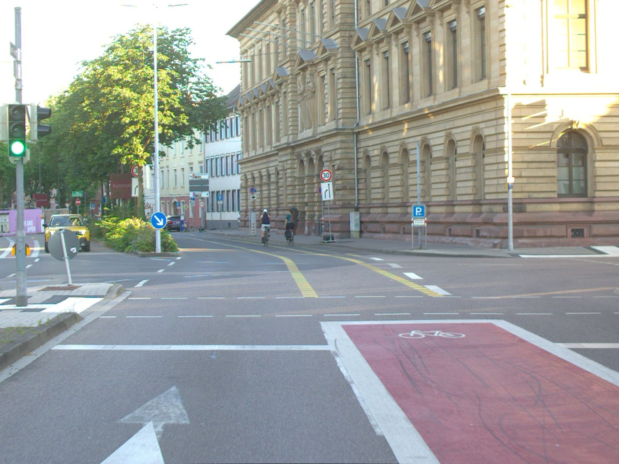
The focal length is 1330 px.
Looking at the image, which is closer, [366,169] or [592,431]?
[592,431]

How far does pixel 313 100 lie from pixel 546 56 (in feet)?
105

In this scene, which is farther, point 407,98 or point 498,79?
point 407,98

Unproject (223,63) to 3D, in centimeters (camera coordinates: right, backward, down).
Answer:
(-394, -6015, -762)

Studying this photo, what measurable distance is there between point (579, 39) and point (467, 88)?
6.01 metres

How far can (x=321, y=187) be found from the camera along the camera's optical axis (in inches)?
3132

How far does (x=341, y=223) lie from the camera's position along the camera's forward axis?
234 ft

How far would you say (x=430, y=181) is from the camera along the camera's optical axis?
50.5m

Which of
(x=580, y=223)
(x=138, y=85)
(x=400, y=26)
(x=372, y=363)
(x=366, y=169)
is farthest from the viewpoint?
(x=366, y=169)

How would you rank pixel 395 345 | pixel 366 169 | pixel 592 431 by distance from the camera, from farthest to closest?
pixel 366 169 > pixel 395 345 > pixel 592 431

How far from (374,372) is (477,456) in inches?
167

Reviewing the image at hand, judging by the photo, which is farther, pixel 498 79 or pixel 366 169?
pixel 366 169

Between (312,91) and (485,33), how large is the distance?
28.3 meters

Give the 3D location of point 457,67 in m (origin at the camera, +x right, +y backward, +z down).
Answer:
(6.14, -55.11, -6.80)

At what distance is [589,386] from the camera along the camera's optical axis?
1165 centimetres

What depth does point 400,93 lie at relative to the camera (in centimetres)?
6340

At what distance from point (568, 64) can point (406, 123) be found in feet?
47.2

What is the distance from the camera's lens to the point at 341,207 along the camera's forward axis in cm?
7196

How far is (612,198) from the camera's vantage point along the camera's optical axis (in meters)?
48.4

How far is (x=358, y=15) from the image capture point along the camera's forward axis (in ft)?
229

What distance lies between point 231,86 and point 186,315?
1540 inches

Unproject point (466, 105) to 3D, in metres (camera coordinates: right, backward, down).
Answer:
(6.33, -53.41, -5.05)

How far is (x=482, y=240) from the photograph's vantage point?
51466 mm
